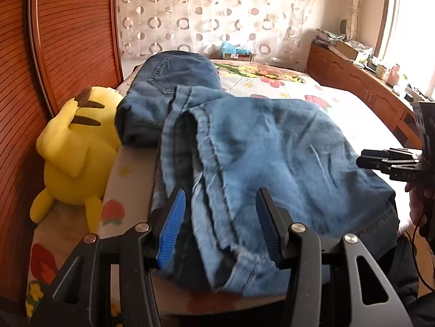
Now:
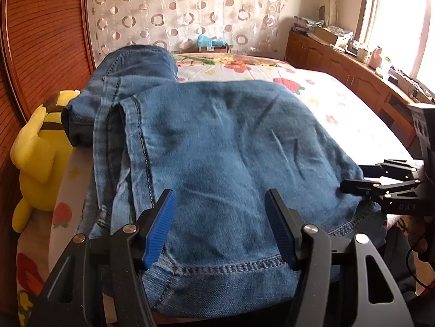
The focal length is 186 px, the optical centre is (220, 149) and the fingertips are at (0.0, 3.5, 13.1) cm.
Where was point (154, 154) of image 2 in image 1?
[222, 160]
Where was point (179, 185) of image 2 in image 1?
[243, 189]
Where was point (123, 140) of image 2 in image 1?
[191, 145]
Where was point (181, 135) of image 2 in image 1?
[243, 145]
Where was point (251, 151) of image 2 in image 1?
[295, 162]
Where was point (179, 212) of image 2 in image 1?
[248, 211]
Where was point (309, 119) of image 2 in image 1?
[339, 136]
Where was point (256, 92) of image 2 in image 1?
[298, 111]
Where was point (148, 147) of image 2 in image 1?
[217, 154]
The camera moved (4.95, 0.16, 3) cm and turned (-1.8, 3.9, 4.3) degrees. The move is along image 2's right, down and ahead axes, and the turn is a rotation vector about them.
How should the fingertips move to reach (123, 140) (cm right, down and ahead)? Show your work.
In image 1: (191, 145)
Lens distortion: too large to triangulate
Estimated depth ≈ 16.4 cm
Right of the camera ≈ -9.5 cm
Down from the camera ≈ -0.9 cm
From the fingertips = (right, down, depth) − fingertips = (-9.5, -0.9, 16.4) − (0.0, 3.5, 13.1) = (-9.5, -4.4, 3.3) cm
Is that point where the fingertips would close? no
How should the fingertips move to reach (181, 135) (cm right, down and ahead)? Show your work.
In image 1: (243, 145)
Lens distortion: small
With the camera's turn undone = (243, 145) rotated by (1.8, -3.9, -4.3) degrees = (230, 138)
Shift in x = 230 − 181 = 49 px
Pixels from centre = 230 − 220 = 10 px
Depth = (focal length × move right − pixels from centre × move ahead) ÷ shift = (186 × 4.95 − 10 × 3) ÷ 49 = (920.7 − 30) ÷ 49 = 890.7 ÷ 49 = 18.2 cm
Right of the camera = (x − centre x) × depth ÷ focal length = (181 − 220) × 18.2 ÷ 186 = -3.8 cm
Down from the camera = (y − centre y) × depth ÷ focal length = (135 − 149) × 18.2 ÷ 186 = -1.4 cm
From the fingertips = (right, down, depth) − fingertips = (-3.8, -1.4, 18.2) − (0.0, 3.5, 13.1) = (-3.8, -4.9, 5.1) cm
Is that point where the fingertips would close? no
